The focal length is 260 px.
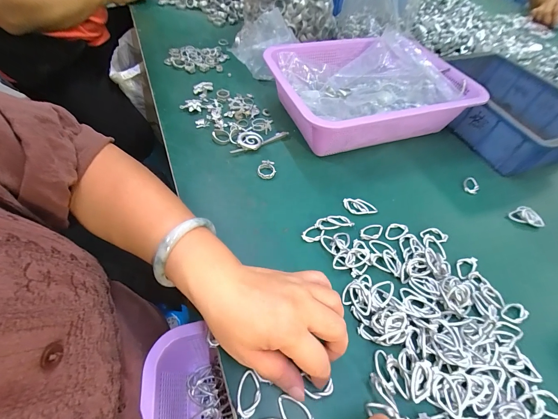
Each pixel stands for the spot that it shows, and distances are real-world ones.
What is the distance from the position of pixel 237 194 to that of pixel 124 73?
0.629m

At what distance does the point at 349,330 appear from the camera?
25.6 cm

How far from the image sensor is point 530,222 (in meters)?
0.352

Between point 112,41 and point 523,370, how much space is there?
1.166 meters

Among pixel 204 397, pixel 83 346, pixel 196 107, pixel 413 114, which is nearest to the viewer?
pixel 83 346

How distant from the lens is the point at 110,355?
7.22 inches

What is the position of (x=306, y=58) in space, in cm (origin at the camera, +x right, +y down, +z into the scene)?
(4.7, -25.4, 44.2)

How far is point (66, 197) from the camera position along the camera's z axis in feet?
0.691

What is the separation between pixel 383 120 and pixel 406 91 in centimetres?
13.7

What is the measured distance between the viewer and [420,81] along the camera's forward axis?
0.421 metres

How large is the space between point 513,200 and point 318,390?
37.8 cm

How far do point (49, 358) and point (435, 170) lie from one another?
466 mm

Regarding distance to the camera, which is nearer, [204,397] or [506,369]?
[506,369]

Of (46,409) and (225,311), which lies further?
(225,311)

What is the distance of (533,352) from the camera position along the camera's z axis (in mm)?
253

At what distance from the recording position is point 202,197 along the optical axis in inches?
13.51

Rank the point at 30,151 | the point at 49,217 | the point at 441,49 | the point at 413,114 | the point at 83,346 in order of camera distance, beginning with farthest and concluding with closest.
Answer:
the point at 441,49 > the point at 413,114 > the point at 49,217 > the point at 30,151 > the point at 83,346

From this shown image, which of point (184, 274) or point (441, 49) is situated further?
point (441, 49)

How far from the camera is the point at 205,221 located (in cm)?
24.3

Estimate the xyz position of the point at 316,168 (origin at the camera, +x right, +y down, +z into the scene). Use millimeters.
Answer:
(55, -59, 382)

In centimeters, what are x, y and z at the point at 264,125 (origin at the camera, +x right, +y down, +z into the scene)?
(-2.4, -13.3, 41.4)

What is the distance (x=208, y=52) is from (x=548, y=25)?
99.7 centimetres

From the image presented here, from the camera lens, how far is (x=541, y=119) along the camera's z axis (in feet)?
1.529
